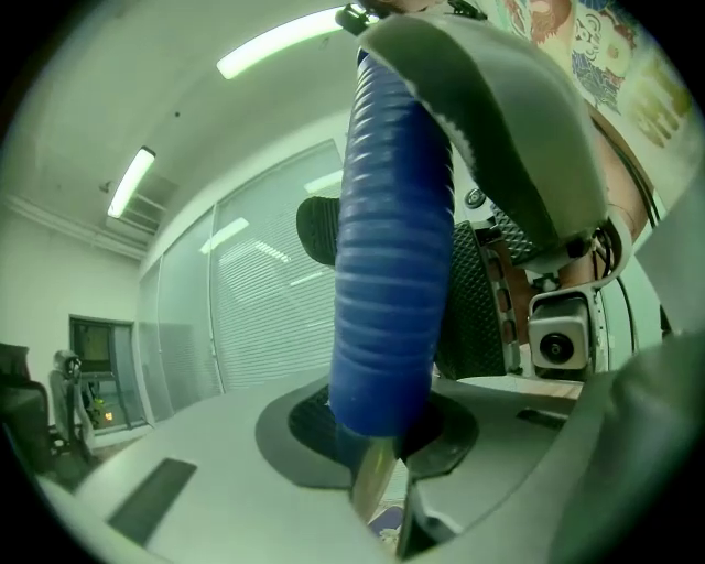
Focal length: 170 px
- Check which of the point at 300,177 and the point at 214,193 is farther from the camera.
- The point at 214,193.
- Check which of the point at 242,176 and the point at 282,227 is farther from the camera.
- The point at 242,176.
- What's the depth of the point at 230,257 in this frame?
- 40.5 inches.
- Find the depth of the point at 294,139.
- 44.8 inches.
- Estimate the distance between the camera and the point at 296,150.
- 42.5 inches.
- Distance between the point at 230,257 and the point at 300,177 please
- 29.6 inches.
